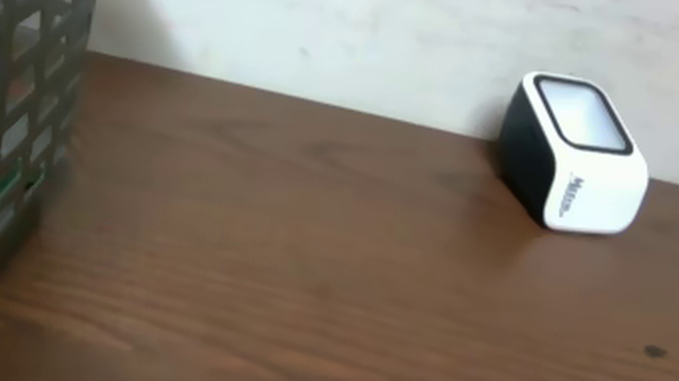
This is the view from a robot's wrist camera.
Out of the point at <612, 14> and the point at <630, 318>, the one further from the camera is the point at <612, 14>.
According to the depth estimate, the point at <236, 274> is 377 mm from the camera.
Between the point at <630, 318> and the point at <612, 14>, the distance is 277 mm.
